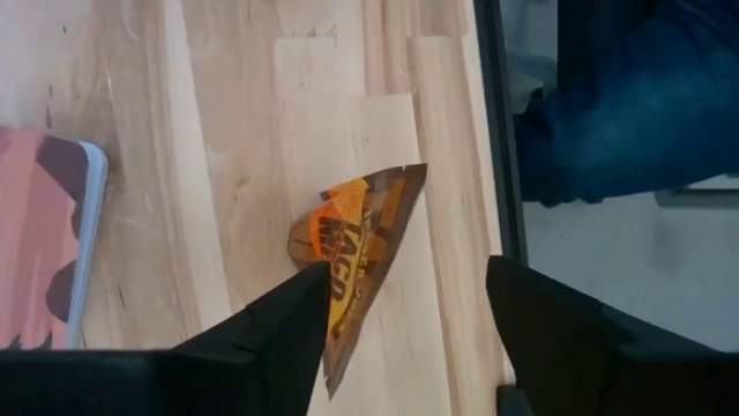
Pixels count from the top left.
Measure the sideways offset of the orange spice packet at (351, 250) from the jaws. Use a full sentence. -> Laterally, the orange spice packet at (351, 250) lies away from the gripper tips by 0.8 inches left.
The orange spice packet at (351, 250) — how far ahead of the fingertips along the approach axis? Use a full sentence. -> Projected onto the approach axis, the distance from the fingertips to the orange spice packet at (351, 250) comes to 1.8 inches.
